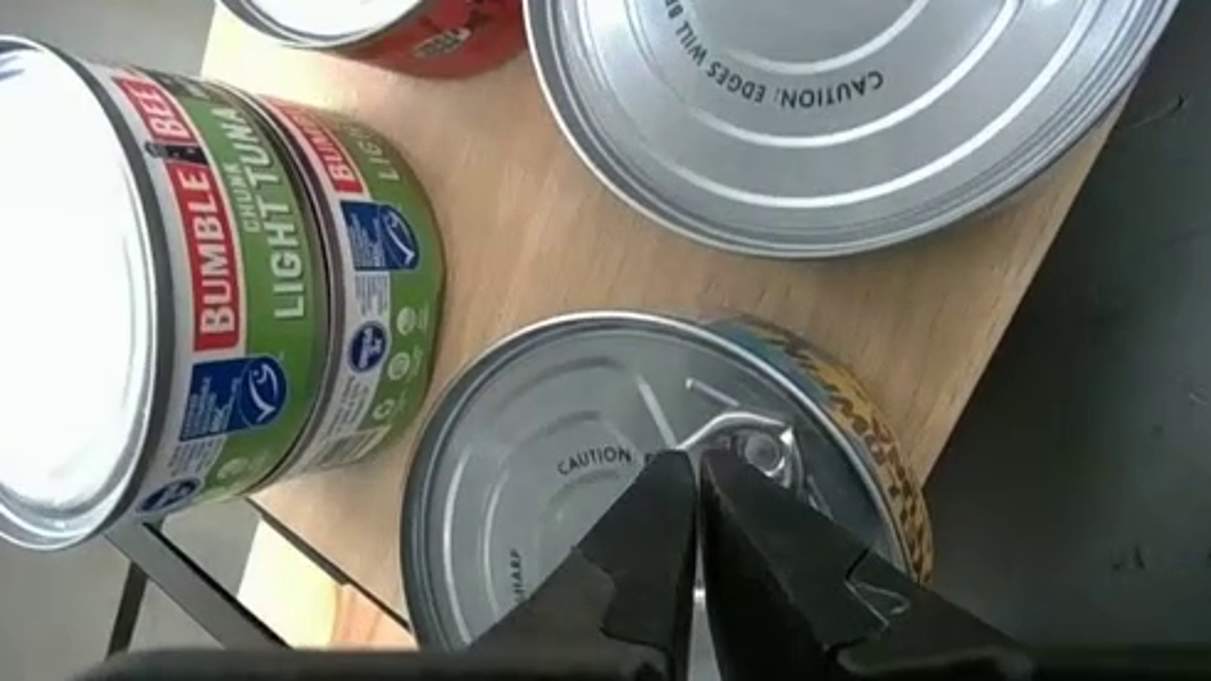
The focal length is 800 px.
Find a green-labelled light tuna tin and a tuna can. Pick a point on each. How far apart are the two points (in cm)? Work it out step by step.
Green-labelled light tuna tin: pixel (114, 314), depth ≈ 11.9 cm
Tuna can: pixel (612, 386), depth ≈ 12.2 cm
Offset in the image plane ≈ 7.5 cm
Depth offset = 12.2 − 11.9 = 0.3 cm
Distance = √(offset in the image plane² + depth offset²) = √(7.5² + 0.3²) = 7.5 cm
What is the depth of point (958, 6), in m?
0.10
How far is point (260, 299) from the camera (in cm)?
12.8
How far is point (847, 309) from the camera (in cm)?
13.6
